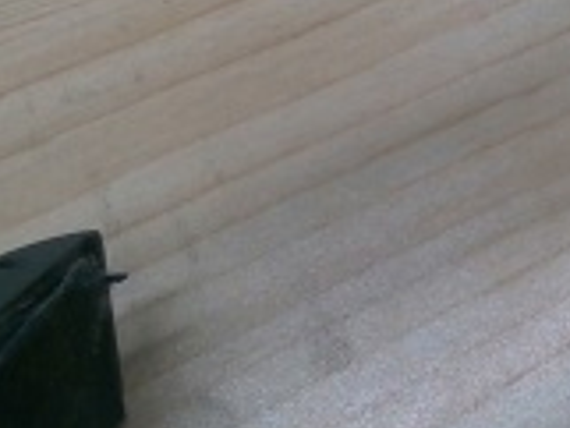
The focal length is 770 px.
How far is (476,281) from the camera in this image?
9.8cm

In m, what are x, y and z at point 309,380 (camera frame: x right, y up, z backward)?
(0.003, -0.021, -0.096)

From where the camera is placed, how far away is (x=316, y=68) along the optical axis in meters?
0.12

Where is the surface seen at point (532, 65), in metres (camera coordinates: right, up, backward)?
(0.037, 0.023, -0.112)

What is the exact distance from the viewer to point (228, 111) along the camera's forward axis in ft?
0.38

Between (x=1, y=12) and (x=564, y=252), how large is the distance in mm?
95

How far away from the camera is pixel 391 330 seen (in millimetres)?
97

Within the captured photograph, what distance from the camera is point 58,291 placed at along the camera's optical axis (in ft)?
0.25

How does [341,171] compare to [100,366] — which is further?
[341,171]

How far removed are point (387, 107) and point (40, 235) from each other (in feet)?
0.17

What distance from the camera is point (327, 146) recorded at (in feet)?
0.36

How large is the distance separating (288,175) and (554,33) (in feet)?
0.15

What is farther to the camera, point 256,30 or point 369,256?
point 256,30

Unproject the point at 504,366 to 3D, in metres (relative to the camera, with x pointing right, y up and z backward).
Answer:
(0.027, -0.019, -0.093)

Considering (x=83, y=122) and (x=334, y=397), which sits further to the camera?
(x=83, y=122)

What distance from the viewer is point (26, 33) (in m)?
0.13

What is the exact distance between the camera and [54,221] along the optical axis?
4.39 inches

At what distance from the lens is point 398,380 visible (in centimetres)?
9.4

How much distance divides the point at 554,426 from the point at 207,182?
0.186 ft
